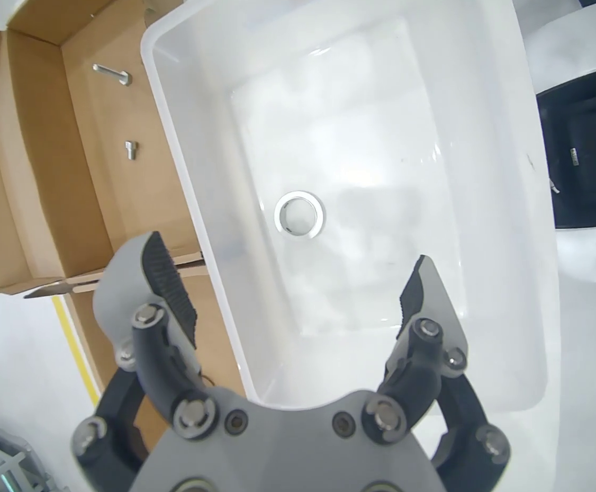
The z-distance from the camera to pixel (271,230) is 267 mm.
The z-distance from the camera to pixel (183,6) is 152 mm.
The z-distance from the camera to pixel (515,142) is 193 mm.
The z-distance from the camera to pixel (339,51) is 215 mm.
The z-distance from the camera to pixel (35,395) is 1870 mm.
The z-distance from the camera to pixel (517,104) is 188 mm.
